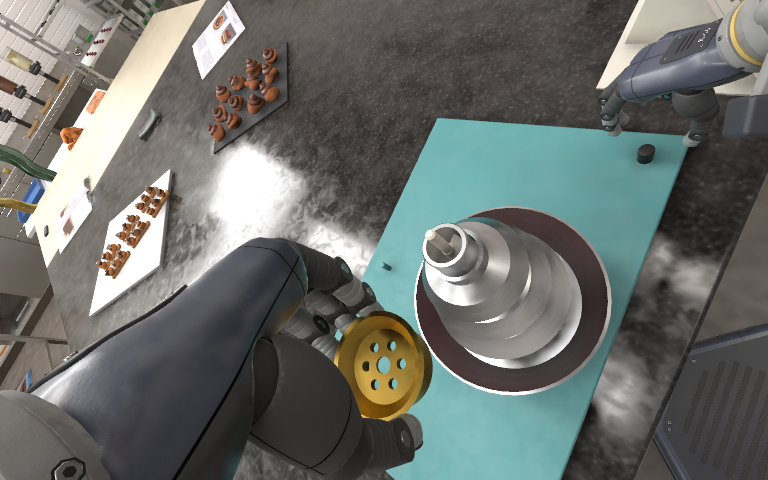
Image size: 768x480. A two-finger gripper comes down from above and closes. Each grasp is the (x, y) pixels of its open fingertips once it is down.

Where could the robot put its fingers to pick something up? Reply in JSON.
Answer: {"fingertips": [[627, 157], [664, 156]]}

